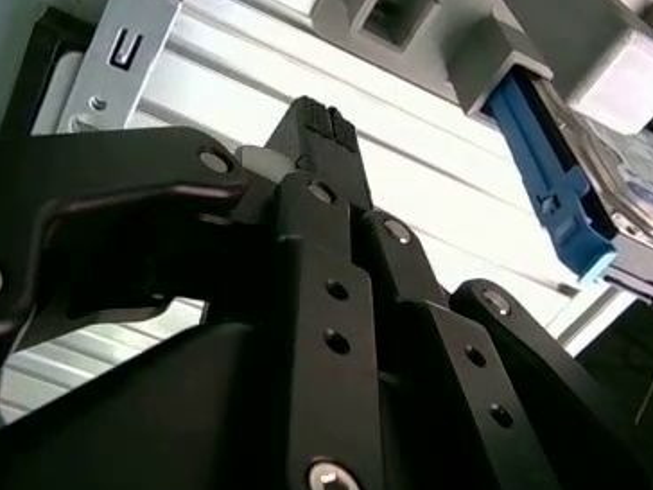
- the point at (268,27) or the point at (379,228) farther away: point at (268,27)
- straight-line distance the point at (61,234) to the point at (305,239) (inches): 1.4
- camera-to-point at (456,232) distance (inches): 17.1
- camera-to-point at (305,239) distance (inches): 4.1
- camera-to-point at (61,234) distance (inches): 3.5
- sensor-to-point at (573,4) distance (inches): 9.7
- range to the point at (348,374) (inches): 3.2
